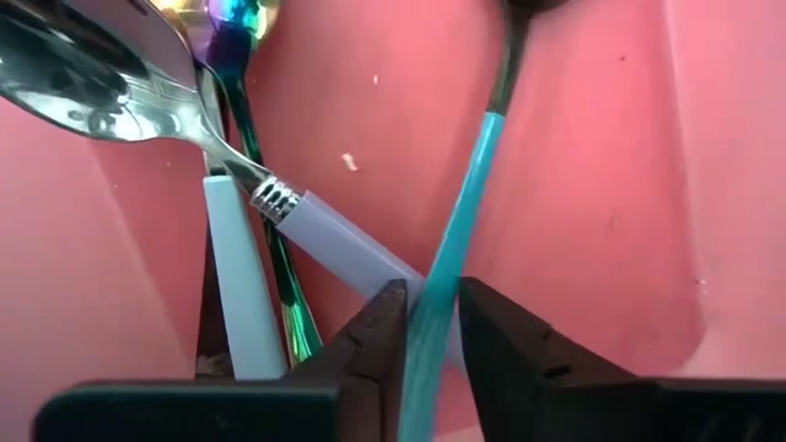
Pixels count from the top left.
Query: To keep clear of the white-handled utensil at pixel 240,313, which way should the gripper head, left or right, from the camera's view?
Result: Right.
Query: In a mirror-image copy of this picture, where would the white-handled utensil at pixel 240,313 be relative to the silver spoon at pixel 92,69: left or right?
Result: Left.
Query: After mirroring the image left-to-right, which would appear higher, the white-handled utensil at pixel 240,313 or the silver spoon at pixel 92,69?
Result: The silver spoon.
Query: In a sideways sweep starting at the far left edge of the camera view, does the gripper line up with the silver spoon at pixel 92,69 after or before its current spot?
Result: Before.
